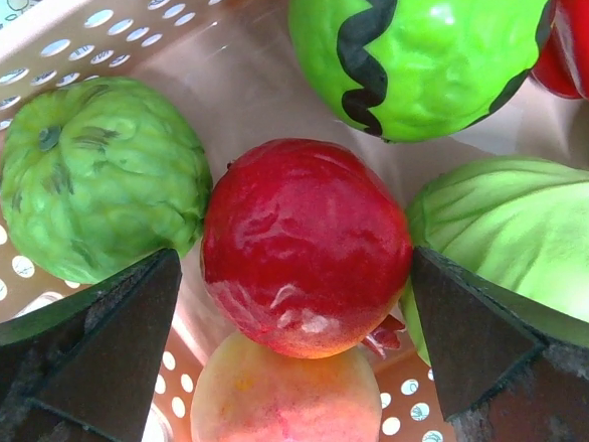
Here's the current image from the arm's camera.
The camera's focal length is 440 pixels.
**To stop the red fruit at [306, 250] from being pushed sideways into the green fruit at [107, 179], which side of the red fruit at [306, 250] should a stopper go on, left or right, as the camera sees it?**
Left.

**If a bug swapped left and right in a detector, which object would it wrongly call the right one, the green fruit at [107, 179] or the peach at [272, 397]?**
The green fruit.

